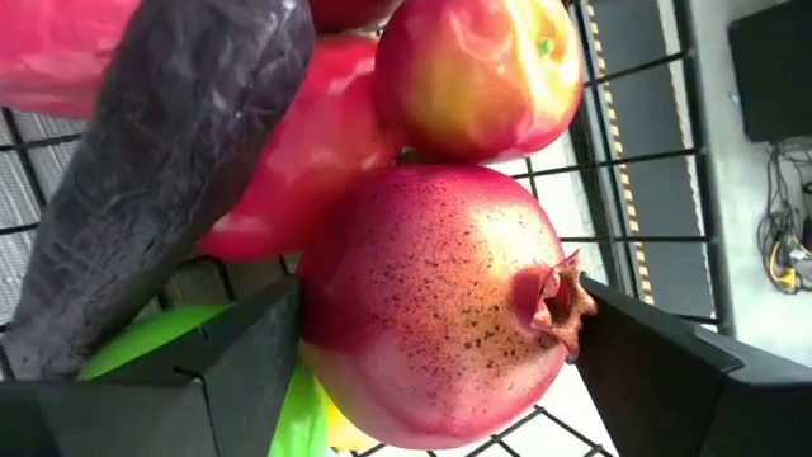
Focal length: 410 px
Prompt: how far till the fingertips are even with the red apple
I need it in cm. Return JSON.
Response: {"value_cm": 2.4}

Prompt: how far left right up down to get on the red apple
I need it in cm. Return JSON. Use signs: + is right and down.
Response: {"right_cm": 1.0, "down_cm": -5.6}

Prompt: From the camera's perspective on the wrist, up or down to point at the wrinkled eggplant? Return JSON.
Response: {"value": "up"}

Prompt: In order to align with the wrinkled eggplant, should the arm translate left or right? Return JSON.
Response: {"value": "left"}

